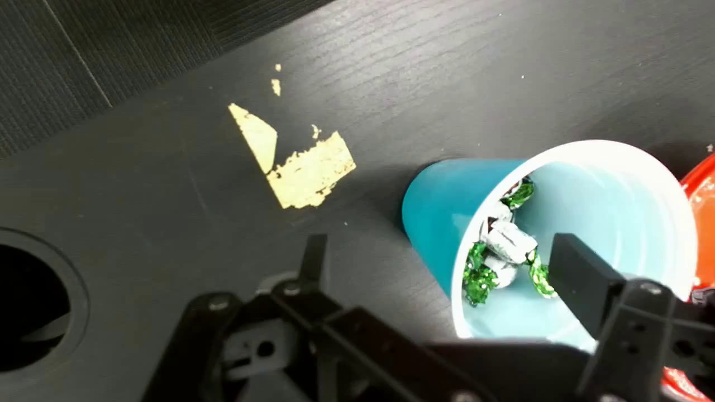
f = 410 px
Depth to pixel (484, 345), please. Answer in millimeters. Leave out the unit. 96
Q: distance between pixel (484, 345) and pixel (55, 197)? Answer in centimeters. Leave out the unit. 23.1
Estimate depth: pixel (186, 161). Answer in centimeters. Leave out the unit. 22.8
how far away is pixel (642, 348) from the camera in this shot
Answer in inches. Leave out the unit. 3.4
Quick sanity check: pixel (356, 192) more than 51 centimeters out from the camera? Nope.
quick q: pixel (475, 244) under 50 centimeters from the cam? Yep.
